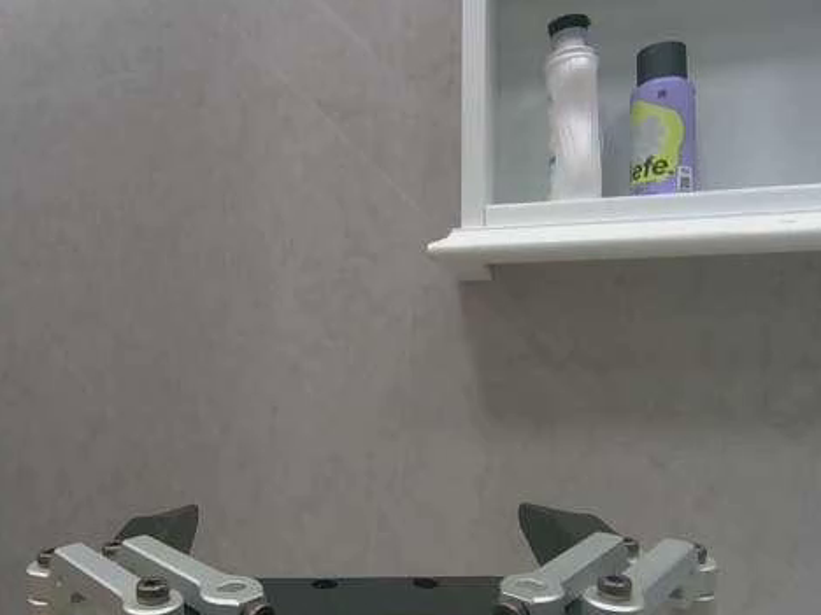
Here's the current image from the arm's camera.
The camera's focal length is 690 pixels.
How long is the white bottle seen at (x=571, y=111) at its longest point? Approx. 140 millimeters
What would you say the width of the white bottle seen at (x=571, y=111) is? Approx. 36 millimeters
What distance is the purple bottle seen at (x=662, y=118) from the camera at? Approx. 492 millimeters
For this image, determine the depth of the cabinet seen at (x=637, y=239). Approx. 452 millimeters
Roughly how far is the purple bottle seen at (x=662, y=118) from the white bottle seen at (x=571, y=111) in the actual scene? Approx. 63 millimeters
